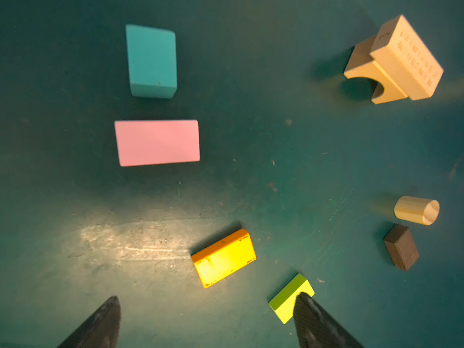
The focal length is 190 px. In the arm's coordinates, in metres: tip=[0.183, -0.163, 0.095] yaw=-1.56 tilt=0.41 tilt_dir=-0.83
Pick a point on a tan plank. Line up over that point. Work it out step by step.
Tan plank: at (407, 57)
Spot straight below the gripper: (174, 233)
Gap right in the picture ≈ 0.189 m
Gap up in the picture ≈ 0.138 m
Picture right, in the arm's axes = (cos(yaw), sin(yaw)) = (cos(-1.56), sin(-1.56)) = (0.011, -1.000)
Picture up, in the arm's axes = (-sin(yaw), cos(yaw)) = (1.000, 0.011)
Move = gap right · picture right + gap up · picture up = 0.189 · (0.011, -1.000) + 0.138 · (1.000, 0.011) = (0.140, -0.187) m
New position = tip + move = (0.183, -0.163) + (0.140, -0.187) = (0.323, -0.350) m
Length of the move = √(0.140² + (-0.187)²) = 0.234 m
Lined up already (within 0.02 m)? 0.234 ≥ 0.02, so no
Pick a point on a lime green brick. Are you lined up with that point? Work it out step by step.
Lime green brick: at (287, 296)
Spot straight below the gripper: (174, 233)
Gap right in the picture ≈ 0.123 m
Gap up in the picture ≈ -0.082 m
Picture right, in the arm's axes = (cos(yaw), sin(yaw)) = (cos(-1.56), sin(-1.56)) = (0.011, -1.000)
Picture up, in the arm's axes = (-sin(yaw), cos(yaw)) = (1.000, 0.011)
Move = gap right · picture right + gap up · picture up = 0.123 · (0.011, -1.000) + (-0.082) · (1.000, 0.011) = (-0.081, -0.124) m
New position = tip + move = (0.183, -0.163) + (-0.081, -0.124) = (0.102, -0.287) m
Length of the move = √((-0.081)² + (-0.124)²) = 0.148 m
Lined up (within 0.02 m)? 0.148 ≥ 0.02, so no
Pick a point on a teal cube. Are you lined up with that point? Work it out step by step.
Teal cube: at (151, 60)
Spot straight below the gripper: (174, 233)
Gap right in the picture ≈ -0.015 m
Gap up in the picture ≈ 0.119 m
Picture right, in the arm's axes = (cos(yaw), sin(yaw)) = (cos(-1.56), sin(-1.56)) = (0.011, -1.000)
Picture up, in the arm's axes = (-sin(yaw), cos(yaw)) = (1.000, 0.011)
Move = gap right · picture right + gap up · picture up = -0.015 · (0.011, -1.000) + 0.119 · (1.000, 0.011) = (0.119, 0.016) m
New position = tip + move = (0.183, -0.163) + (0.119, 0.016) = (0.302, -0.147) m
Length of the move = √(0.119² + 0.016²) = 0.120 m
Lined up (within 0.02 m)? 0.120 ≥ 0.02, so no
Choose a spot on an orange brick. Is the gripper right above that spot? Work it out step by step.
Orange brick: at (223, 257)
Spot straight below the gripper: (174, 233)
Gap right in the picture ≈ 0.043 m
Gap up in the picture ≈ -0.022 m
Picture right, in the arm's axes = (cos(yaw), sin(yaw)) = (cos(-1.56), sin(-1.56)) = (0.011, -1.000)
Picture up, in the arm's axes = (-sin(yaw), cos(yaw)) = (1.000, 0.011)
Move = gap right · picture right + gap up · picture up = 0.043 · (0.011, -1.000) + (-0.022) · (1.000, 0.011) = (-0.022, -0.043) m
New position = tip + move = (0.183, -0.163) + (-0.022, -0.043) = (0.161, -0.206) m
Length of the move = √((-0.022)² + (-0.043)²) = 0.048 m
Lined up (within 0.02 m)? 0.048 ≥ 0.02, so no
